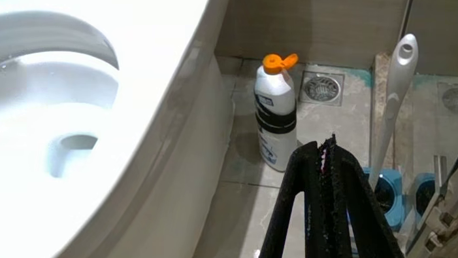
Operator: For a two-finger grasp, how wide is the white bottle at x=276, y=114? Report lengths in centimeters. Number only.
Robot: 7.1
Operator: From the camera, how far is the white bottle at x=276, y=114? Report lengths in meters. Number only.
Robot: 0.702
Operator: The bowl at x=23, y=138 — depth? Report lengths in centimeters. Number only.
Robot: 58.1
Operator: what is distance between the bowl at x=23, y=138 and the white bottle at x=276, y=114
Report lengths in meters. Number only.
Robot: 0.376
